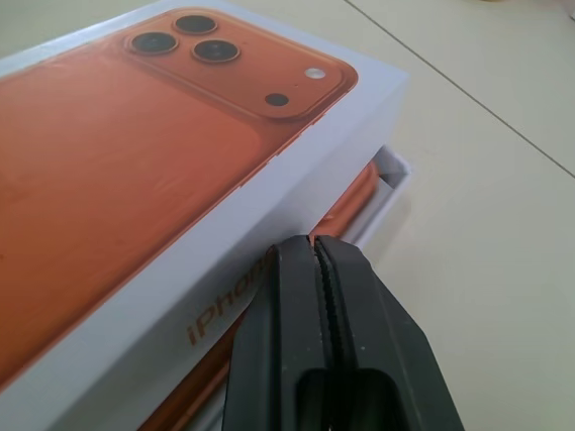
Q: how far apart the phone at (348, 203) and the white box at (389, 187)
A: 30 millimetres
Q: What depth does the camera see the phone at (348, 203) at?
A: 130 millimetres
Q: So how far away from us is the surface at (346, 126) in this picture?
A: 107 millimetres
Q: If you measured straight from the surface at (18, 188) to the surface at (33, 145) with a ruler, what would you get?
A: 13 millimetres
